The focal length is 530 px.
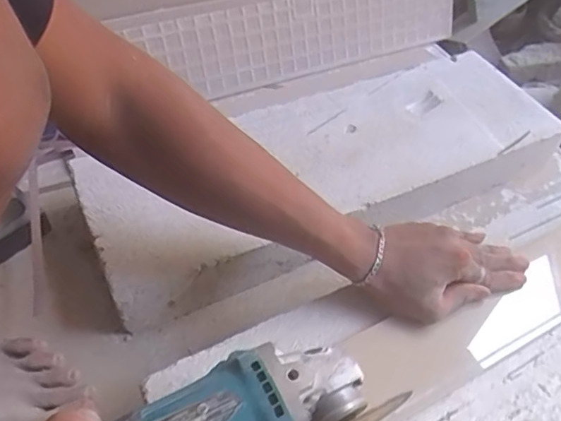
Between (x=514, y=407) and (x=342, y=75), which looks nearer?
(x=514, y=407)

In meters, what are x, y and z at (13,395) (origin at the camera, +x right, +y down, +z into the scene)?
(-0.226, 0.157, 0.462)

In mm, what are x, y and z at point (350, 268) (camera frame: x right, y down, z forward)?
(60, 49, 451)

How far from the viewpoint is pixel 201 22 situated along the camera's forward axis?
2.336ft

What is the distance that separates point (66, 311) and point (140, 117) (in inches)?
11.13

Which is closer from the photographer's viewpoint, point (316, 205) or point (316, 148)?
point (316, 205)

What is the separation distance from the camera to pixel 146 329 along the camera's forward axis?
536 millimetres

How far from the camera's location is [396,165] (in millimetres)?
604

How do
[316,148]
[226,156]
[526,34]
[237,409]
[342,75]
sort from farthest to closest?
[526,34]
[342,75]
[316,148]
[226,156]
[237,409]

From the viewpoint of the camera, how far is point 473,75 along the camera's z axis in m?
0.708

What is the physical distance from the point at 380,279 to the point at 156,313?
224 mm

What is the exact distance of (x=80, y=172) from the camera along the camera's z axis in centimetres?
57.1

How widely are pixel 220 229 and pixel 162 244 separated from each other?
5.8 centimetres

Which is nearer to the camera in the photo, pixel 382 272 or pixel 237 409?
pixel 237 409

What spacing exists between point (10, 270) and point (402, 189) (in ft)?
1.405

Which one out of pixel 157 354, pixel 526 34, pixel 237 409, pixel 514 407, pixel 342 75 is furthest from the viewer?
pixel 526 34

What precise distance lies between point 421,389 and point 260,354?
0.522ft

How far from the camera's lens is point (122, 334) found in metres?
0.533

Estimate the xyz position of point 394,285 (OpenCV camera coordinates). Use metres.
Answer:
(0.098, 0.064, 0.457)

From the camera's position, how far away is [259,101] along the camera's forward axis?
786 mm

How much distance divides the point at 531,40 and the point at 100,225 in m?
0.808

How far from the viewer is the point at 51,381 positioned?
481 millimetres

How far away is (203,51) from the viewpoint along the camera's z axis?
731 mm
